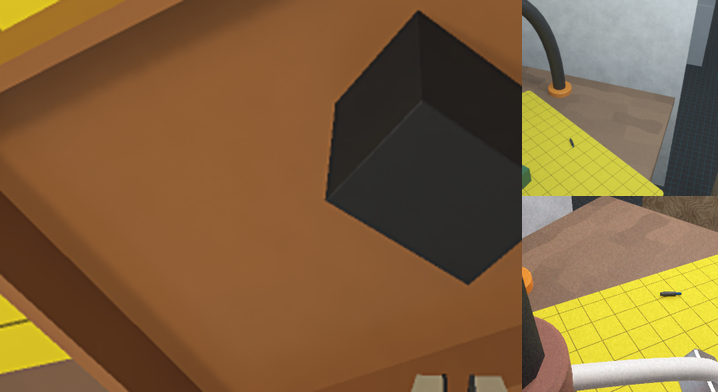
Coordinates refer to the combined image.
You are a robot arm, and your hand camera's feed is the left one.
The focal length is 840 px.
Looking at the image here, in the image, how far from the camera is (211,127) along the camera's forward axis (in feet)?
0.683

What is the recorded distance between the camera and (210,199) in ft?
0.732

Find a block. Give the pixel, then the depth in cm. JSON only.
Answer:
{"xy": [444, 152], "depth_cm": 15.9}

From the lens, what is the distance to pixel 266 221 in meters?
0.226

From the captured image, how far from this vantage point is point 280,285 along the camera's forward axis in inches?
9.46

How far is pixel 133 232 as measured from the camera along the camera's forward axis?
0.768 ft

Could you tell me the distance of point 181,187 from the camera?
0.222 metres
